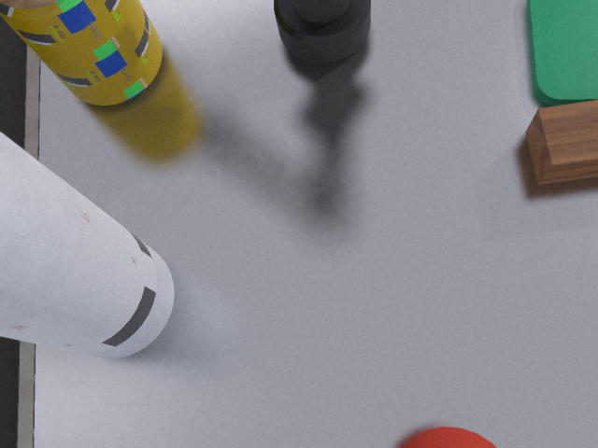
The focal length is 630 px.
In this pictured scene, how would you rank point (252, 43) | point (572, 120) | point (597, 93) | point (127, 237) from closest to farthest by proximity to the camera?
point (127, 237) < point (572, 120) < point (597, 93) < point (252, 43)

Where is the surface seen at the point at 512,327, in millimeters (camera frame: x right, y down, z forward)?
(145, 70, 430)

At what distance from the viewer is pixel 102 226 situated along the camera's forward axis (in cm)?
34.5

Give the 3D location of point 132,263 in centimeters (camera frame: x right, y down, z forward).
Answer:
(-10.0, 2.4, 38.0)

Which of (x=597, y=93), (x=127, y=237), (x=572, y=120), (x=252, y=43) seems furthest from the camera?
(x=252, y=43)

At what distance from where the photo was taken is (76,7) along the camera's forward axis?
39.9 cm

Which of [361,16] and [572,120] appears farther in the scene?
[361,16]

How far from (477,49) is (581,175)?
4.98 inches

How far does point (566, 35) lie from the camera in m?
0.486

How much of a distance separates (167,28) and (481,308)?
13.23 inches

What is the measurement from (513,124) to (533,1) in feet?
0.332

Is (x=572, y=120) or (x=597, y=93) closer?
(x=572, y=120)

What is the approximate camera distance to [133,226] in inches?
18.92

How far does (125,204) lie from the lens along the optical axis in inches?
19.15

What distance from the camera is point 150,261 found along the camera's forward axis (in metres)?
0.421

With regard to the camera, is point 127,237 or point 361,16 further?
point 361,16

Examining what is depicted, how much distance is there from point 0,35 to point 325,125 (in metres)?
0.948

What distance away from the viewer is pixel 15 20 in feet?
1.318

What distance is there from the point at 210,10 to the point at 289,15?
8.6 cm

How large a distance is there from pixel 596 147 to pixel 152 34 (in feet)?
1.096

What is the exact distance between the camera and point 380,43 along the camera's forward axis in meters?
0.504

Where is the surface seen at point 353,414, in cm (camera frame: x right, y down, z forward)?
(3.7, 12.8, 42.5)

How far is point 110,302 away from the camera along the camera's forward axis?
36.0cm
